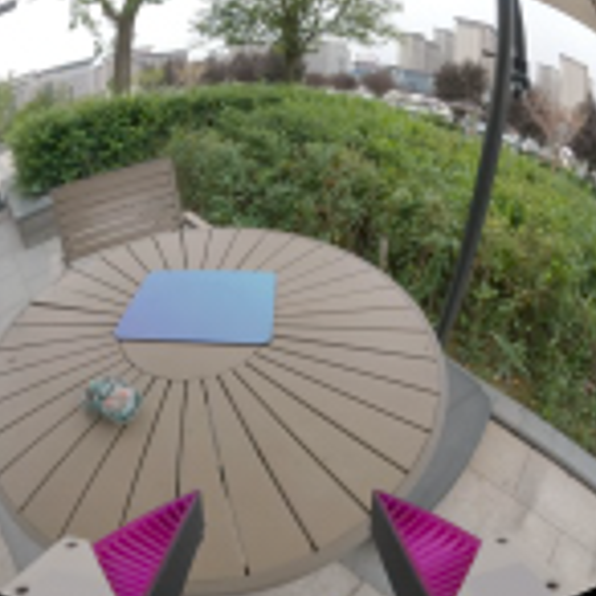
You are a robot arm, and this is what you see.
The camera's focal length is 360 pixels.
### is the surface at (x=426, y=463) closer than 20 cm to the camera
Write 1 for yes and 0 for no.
0

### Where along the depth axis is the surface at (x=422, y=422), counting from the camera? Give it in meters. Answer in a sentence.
From the lens, the surface at (x=422, y=422) is about 0.435 m away.

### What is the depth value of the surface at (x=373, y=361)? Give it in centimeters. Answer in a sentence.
From where the picture was taken, the surface at (x=373, y=361) is about 52.6 cm away.

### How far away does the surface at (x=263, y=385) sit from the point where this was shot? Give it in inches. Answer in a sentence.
The surface at (x=263, y=385) has a depth from the camera of 18.6 in.

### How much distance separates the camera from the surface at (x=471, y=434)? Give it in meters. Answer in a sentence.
Seen from the camera, the surface at (x=471, y=434) lies at a depth of 1.211 m.

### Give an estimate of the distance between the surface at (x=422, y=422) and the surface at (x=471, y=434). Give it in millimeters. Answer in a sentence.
The real-world distance between the surface at (x=422, y=422) and the surface at (x=471, y=434) is approximately 997 mm.

